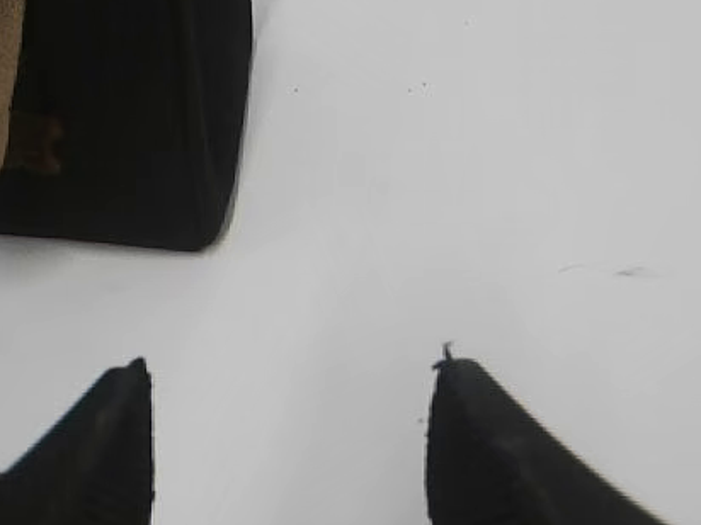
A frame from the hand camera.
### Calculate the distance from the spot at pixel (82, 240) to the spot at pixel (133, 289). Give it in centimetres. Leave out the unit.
3.4

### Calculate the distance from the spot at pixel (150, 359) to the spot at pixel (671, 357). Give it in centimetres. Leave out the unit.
22.3

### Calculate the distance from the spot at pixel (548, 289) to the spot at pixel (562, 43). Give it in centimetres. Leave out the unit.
16.1

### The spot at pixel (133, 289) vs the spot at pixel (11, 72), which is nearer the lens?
spot at pixel (11, 72)

